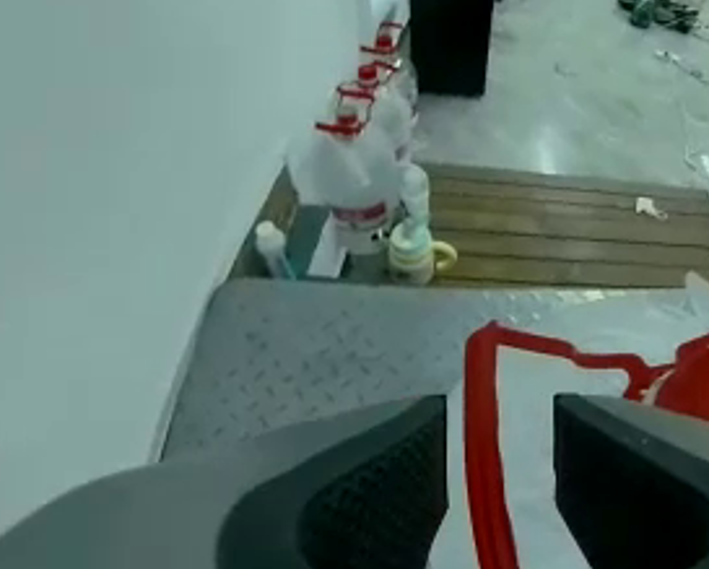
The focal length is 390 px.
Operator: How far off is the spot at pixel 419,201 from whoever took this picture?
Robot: 42 in
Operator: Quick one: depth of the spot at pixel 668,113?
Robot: 64 in
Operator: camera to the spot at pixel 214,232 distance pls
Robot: 32 in
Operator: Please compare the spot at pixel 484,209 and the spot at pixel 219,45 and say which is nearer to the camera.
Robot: The spot at pixel 219,45
